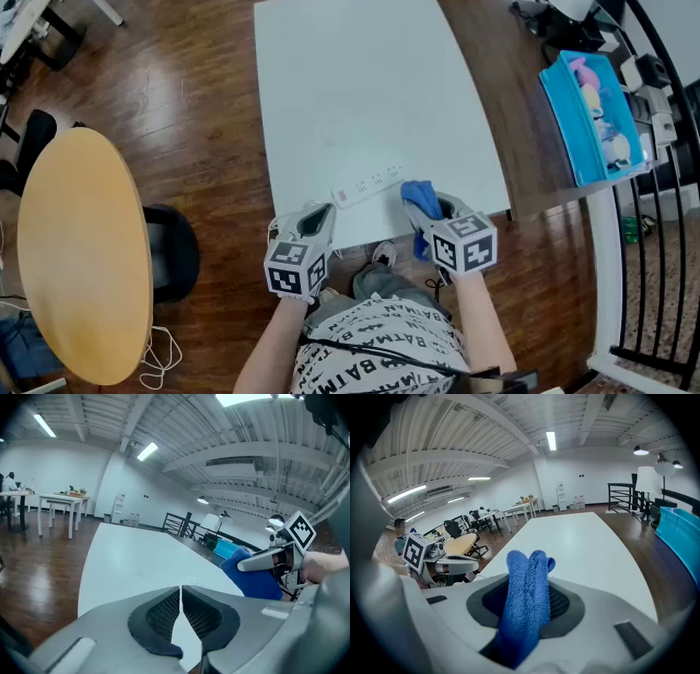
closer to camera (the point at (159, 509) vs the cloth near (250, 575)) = the cloth near (250, 575)
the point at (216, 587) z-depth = 0.30 metres
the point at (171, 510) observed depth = 4.29 metres
